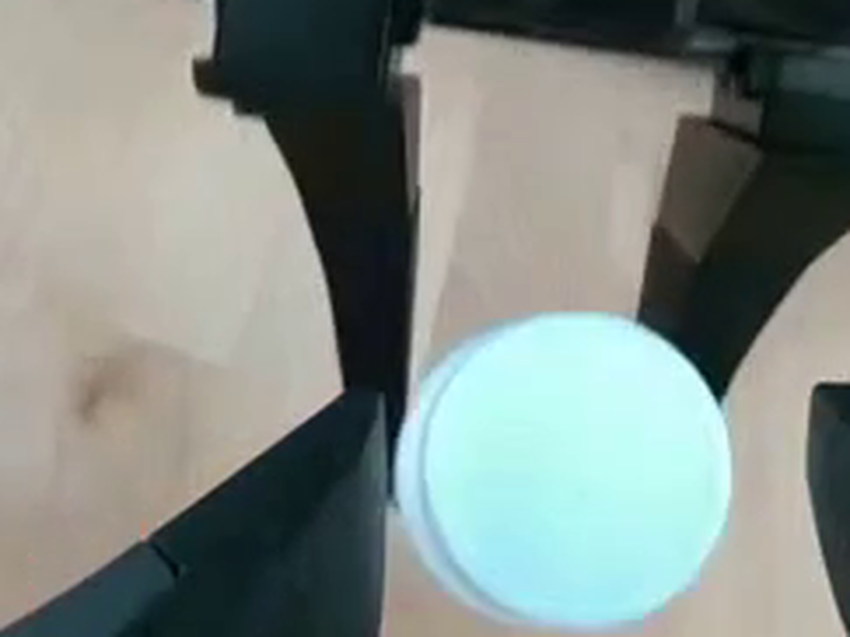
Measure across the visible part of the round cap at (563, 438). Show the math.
Physical size ~ 3.4 cm
Edge pixels: (563, 316), (563, 624)
Apparent size = 624 - 316 = 308 px
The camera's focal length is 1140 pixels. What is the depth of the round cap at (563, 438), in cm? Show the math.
Depth = focal length * physical size / apparent size = 1140 * 3.4 / 308 = 12.6 cm
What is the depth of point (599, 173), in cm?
37.2
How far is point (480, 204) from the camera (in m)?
0.342
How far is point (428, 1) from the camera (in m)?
0.165
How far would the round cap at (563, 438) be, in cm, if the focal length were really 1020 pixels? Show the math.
Depth = focal length * physical size / apparent size = 1020 * 3.4 / 308 = 11.3 cm
